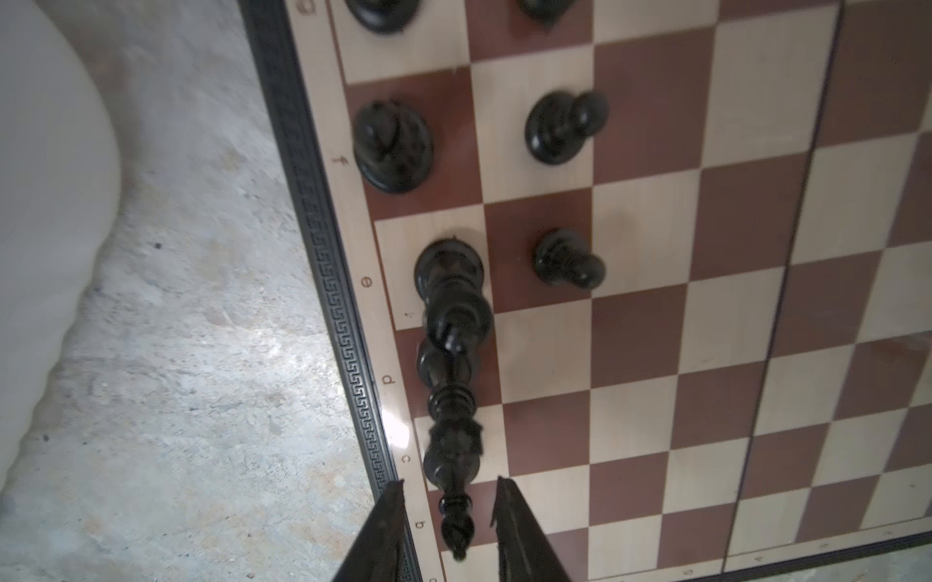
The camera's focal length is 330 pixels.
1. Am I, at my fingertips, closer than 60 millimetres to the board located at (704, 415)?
No.
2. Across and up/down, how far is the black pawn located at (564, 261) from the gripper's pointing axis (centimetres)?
right by 3.1 and up by 6.1
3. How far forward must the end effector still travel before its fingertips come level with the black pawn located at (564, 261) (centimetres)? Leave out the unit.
1.9
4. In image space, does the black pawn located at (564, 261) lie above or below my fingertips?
Above.
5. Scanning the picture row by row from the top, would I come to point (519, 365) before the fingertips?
Yes.
